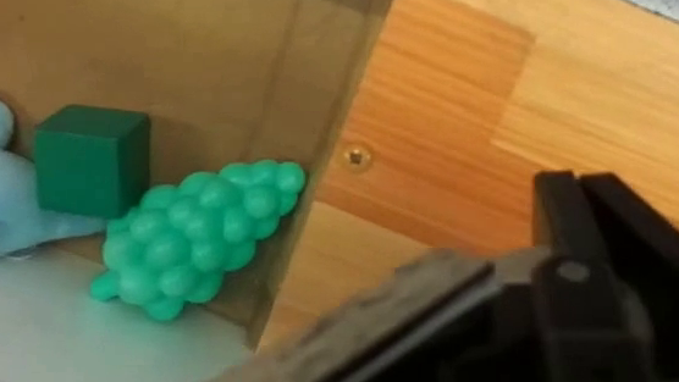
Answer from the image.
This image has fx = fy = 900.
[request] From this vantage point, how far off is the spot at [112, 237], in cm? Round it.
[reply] 32 cm
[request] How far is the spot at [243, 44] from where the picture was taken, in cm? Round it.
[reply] 31 cm
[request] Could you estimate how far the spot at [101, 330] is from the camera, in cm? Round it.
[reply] 31 cm
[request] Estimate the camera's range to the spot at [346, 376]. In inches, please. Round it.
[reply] 4 in
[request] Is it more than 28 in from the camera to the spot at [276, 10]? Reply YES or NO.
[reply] NO
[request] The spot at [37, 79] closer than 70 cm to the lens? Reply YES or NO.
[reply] YES
